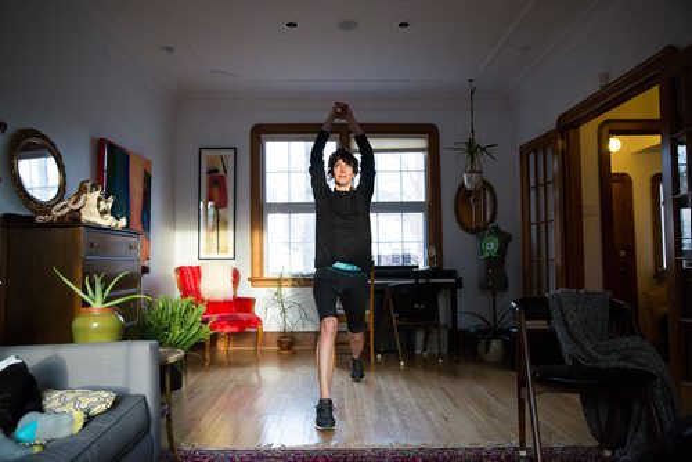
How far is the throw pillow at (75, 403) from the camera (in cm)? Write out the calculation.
Endpoints: (42, 398), (113, 403)
Real span ≈ 22.8 cm
Apparent span = √((113 − 42)² + (403 − 398)²) = 71 px
Focal length ≈ 530 px
Depth = focal length × real span / apparent span = 530 × 22.8 / 71 = 170.2 cm
